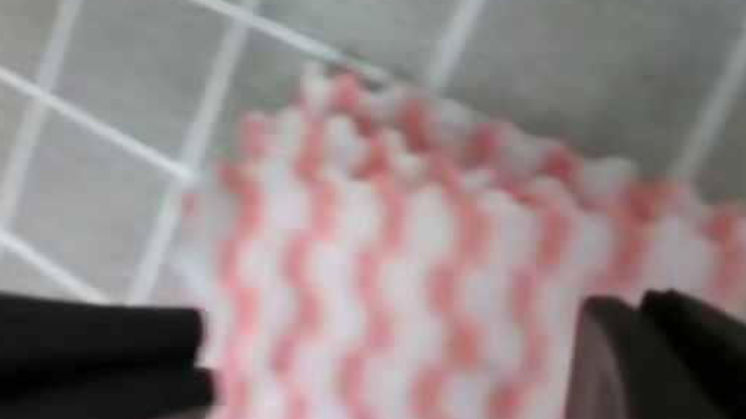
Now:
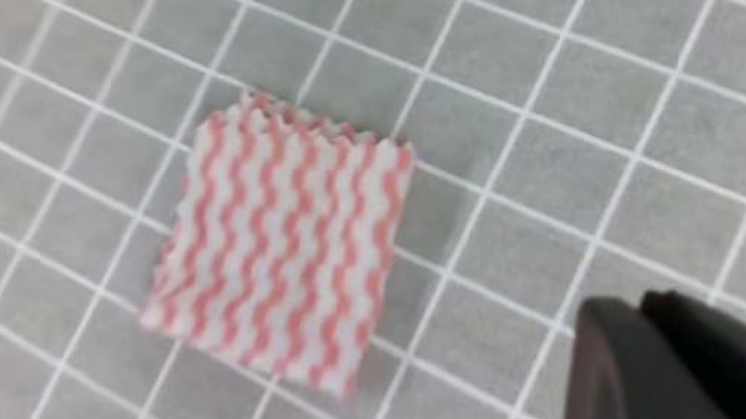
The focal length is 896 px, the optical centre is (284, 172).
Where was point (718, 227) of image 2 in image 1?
out of view
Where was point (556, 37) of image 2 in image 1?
out of view
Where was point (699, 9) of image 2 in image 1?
out of view
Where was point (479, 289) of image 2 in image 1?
out of view
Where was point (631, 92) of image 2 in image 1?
out of view
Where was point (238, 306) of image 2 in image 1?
out of view
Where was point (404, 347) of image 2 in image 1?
out of view
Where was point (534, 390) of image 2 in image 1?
out of view
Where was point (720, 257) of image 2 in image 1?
out of view
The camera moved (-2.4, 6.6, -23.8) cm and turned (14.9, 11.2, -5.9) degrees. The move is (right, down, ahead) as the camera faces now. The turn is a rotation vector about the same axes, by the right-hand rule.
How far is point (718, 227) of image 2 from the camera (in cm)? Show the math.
Same point in image 1: out of view, so can't triangulate
Estimated depth ≈ 35.7 cm
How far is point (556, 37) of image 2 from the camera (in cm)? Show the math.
Same point in image 1: out of view, so can't triangulate
Estimated depth ≈ 38.9 cm
